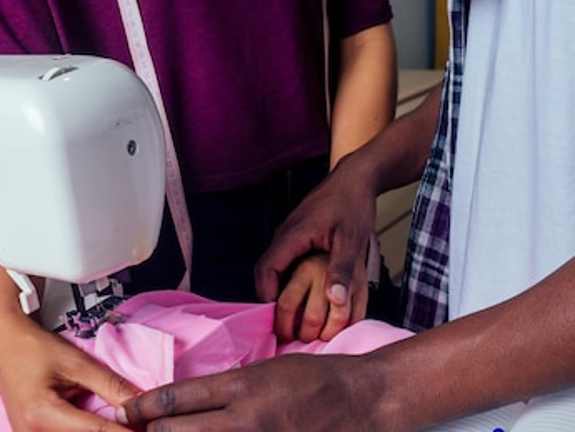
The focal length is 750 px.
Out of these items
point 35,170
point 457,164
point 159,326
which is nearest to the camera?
point 35,170

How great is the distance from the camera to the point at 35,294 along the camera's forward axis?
0.70 metres

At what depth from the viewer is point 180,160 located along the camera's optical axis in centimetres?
99

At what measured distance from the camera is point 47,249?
613 millimetres

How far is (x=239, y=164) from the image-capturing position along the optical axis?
1000 millimetres

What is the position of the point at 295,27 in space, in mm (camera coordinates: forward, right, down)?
(1005, 11, -248)

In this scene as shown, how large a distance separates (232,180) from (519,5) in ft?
1.39

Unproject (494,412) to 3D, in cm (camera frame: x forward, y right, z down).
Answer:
(62, 17, 16)

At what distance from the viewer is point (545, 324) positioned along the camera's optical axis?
55cm

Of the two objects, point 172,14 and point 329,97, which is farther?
point 329,97

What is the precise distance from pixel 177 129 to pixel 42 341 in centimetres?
38

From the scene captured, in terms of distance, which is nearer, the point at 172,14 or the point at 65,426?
the point at 65,426

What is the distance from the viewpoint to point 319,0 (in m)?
1.04

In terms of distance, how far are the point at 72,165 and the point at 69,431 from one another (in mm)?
215

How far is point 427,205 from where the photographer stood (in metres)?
0.96

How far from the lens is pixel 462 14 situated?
0.84 meters

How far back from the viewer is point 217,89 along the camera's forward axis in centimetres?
97

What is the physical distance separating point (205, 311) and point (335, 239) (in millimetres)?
185

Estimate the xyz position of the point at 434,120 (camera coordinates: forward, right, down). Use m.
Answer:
(1.02, 0.20, -0.13)

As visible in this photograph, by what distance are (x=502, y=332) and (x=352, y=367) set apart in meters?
0.12

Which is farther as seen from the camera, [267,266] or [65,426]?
[267,266]

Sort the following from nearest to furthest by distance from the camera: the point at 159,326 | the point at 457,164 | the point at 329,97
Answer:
the point at 159,326
the point at 457,164
the point at 329,97

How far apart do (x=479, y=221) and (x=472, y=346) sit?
294mm
